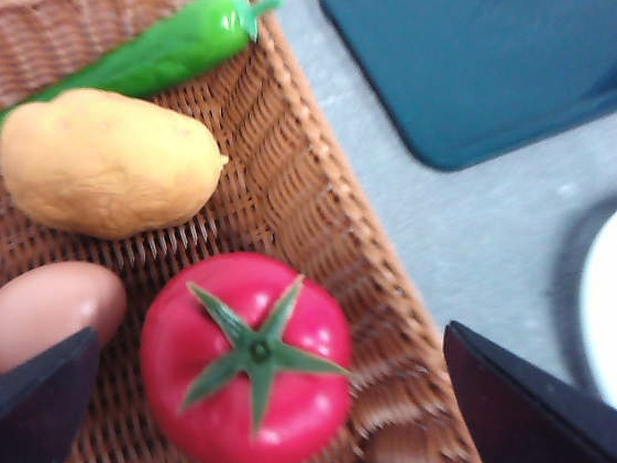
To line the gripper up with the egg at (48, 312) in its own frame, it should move 9 centimetres to the left and 3 centimetres down.
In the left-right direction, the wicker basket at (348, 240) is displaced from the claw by 3 centimetres to the right.
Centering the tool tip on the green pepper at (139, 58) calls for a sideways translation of 7 centimetres to the left.
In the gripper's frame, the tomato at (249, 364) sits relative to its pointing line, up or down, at 3 centimetres down.
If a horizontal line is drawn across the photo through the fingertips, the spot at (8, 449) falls below it.
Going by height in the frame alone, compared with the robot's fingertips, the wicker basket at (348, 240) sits higher.
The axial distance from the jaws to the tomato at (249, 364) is 3 centimetres.
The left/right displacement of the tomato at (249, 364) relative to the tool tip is 1 centimetre to the left.
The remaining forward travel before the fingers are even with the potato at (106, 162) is 10 centimetres.
